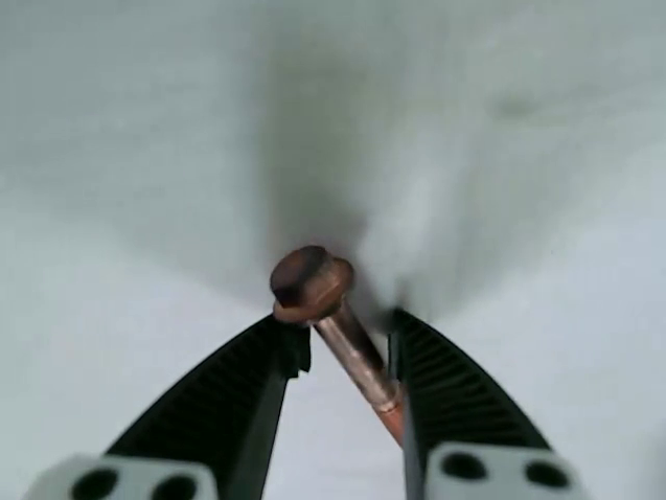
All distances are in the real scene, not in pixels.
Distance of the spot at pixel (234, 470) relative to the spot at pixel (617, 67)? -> 4.2 inches
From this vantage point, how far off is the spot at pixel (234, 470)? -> 3.2 inches
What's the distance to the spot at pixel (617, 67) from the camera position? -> 3.8 inches
